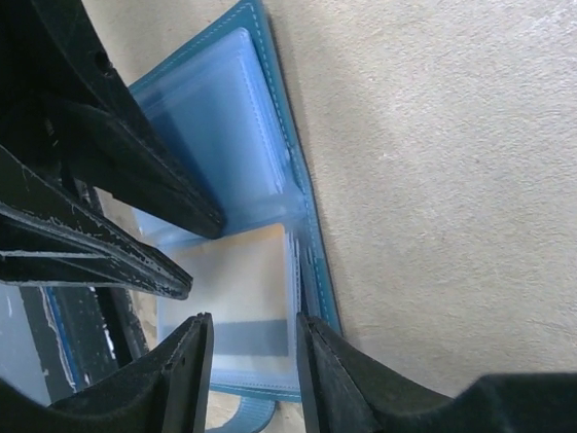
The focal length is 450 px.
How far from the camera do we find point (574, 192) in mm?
121

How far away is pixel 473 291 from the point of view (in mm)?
139

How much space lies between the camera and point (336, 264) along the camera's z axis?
0.169 metres

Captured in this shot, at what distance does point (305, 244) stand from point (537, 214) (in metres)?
0.076

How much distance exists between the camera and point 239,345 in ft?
0.603

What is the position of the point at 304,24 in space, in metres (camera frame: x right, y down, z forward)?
(0.006, -0.070, 0.165)

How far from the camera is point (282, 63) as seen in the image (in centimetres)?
17.3

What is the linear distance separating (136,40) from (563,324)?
222 mm

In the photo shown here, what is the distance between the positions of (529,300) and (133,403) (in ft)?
0.367

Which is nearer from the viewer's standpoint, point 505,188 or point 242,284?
point 505,188

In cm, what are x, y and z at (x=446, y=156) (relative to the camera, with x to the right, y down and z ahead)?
(4.8, -1.8, 14.0)

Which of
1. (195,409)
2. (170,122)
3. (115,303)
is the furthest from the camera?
(115,303)

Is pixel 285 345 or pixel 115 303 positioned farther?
pixel 115 303

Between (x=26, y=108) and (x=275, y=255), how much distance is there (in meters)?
0.110

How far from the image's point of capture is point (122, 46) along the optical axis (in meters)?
0.238

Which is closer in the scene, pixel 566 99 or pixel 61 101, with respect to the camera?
pixel 566 99

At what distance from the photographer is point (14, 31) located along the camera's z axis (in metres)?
0.144

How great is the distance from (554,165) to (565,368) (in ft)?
0.184

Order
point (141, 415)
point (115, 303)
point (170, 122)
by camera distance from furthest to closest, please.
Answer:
point (115, 303), point (170, 122), point (141, 415)

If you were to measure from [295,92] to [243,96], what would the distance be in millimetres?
20

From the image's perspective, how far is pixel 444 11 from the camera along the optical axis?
0.136 metres

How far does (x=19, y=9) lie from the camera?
13.6cm

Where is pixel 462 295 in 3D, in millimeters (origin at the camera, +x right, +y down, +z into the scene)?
(54, 25, 141)
